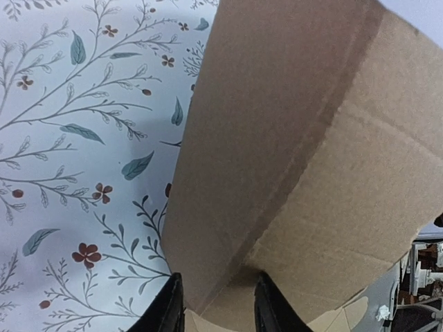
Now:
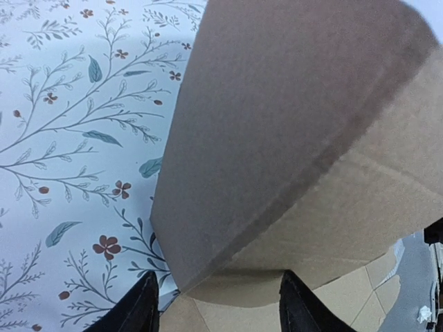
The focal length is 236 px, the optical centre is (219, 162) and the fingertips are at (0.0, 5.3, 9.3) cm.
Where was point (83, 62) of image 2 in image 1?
[65, 39]
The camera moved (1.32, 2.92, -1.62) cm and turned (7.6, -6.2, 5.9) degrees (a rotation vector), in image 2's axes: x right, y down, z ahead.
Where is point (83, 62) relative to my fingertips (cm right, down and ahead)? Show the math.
Match in image 1: (65, 39)
Lens distortion: too large to triangulate
Depth ~ 18.7 cm
Right of the camera ~ -13.1 cm
Down from the camera ~ -9.6 cm
From the fingertips = (right, down, depth) - fingertips = (-13.1, -9.6, 18.7) - (0.0, 5.3, 9.3) = (-13.1, -14.9, 9.4) cm
If I closed now, would that point be between the fingertips? no
